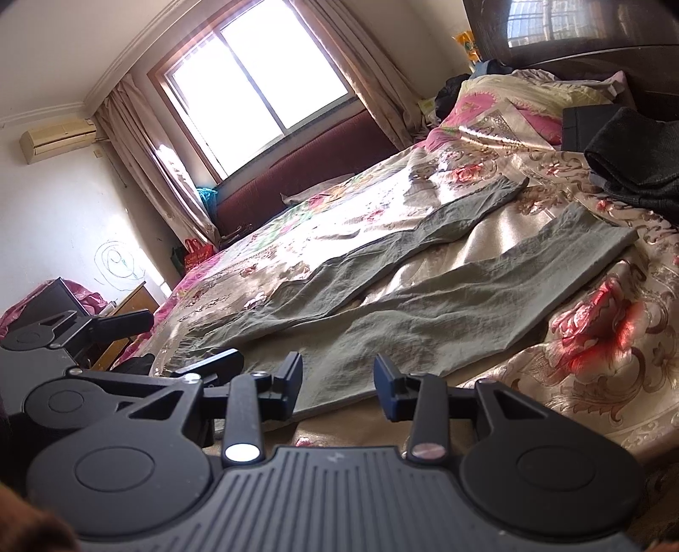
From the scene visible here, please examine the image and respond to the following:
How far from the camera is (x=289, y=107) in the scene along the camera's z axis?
2427 mm

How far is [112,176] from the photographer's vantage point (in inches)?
93.81

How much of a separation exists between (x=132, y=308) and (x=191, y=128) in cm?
180.2

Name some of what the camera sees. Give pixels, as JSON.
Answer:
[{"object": "wall air conditioner", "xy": [57, 138]}, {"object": "sliding window", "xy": [259, 89]}]

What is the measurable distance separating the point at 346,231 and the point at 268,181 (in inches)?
74.91

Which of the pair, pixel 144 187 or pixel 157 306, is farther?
pixel 144 187

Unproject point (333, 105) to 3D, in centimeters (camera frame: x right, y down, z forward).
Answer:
(-1.0, -147.9, 231.5)

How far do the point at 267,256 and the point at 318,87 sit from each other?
2049 mm

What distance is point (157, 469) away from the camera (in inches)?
1.76

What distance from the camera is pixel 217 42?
2147mm

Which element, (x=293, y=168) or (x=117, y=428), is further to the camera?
(x=293, y=168)

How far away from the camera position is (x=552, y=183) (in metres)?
0.394

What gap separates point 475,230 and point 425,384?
1.345ft

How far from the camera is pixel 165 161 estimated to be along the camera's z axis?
2.438 m

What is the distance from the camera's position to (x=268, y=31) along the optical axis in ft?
6.863

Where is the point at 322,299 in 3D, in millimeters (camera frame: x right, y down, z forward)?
(-21, 25, 533)

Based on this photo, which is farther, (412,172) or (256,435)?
(412,172)

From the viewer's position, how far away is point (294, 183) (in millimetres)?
2445
